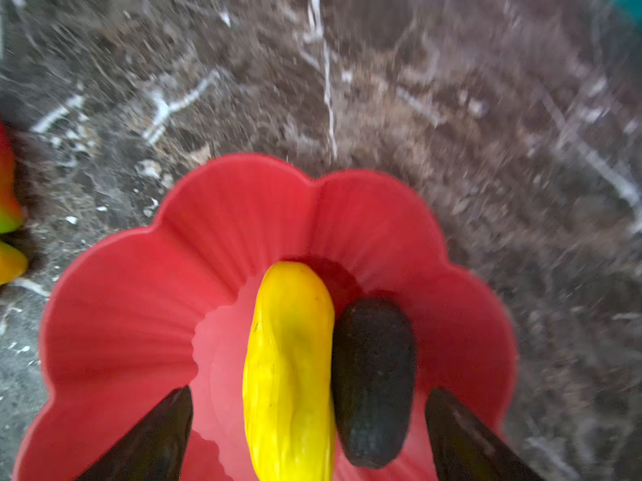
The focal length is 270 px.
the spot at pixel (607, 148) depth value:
24.7 centimetres
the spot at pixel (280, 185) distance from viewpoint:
15.5 centimetres
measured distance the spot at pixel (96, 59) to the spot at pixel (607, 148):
40.9 centimetres
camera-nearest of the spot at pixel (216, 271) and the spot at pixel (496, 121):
the spot at pixel (216, 271)
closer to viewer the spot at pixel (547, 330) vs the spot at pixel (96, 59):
the spot at pixel (96, 59)
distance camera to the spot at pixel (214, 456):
16.3 centimetres
